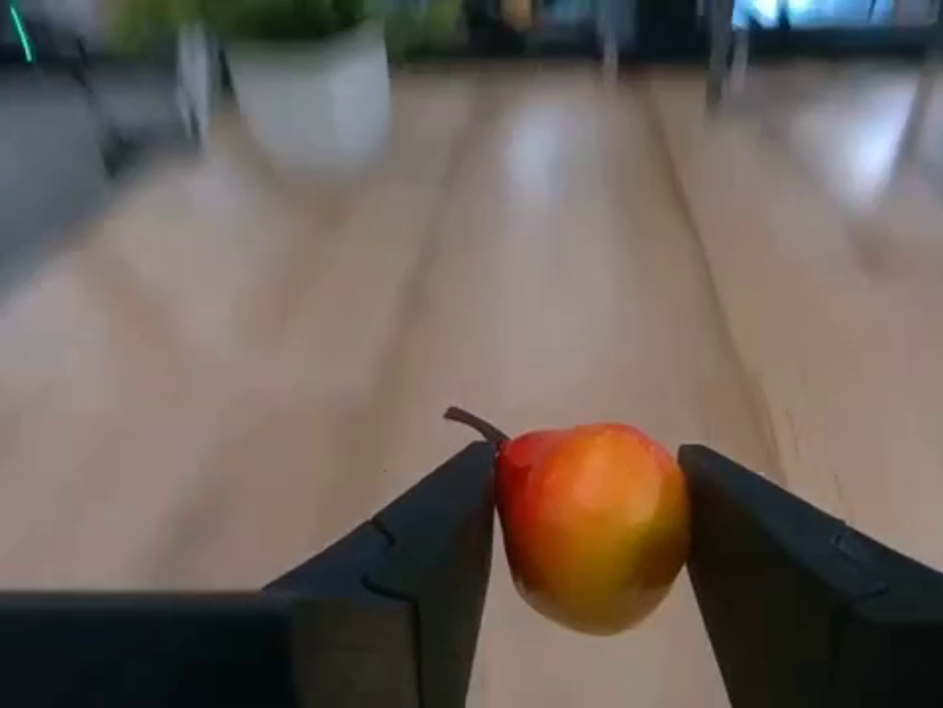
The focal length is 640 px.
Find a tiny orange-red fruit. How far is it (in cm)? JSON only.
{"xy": [592, 522], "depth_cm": 8.3}
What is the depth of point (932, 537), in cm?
17.9
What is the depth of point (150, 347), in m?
0.26
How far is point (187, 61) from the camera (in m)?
0.43
